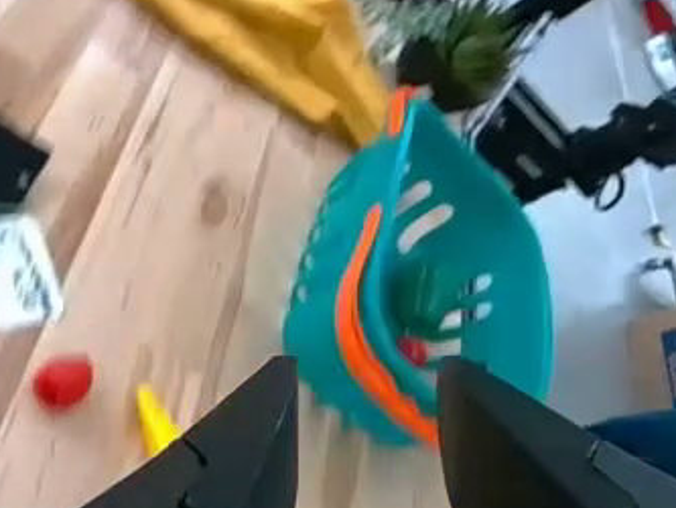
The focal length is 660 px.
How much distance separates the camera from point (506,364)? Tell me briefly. That's 0.44 metres.
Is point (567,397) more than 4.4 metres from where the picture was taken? no
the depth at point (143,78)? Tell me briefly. Point (143,78) sits about 0.41 metres away.
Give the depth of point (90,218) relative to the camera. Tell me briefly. Roughly 0.34 metres.
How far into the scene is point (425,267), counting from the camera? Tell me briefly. I'd estimate 0.50 metres.
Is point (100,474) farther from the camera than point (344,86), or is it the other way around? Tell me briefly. Point (344,86) sits farther back.
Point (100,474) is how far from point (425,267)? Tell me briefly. Straight line: 0.28 metres.
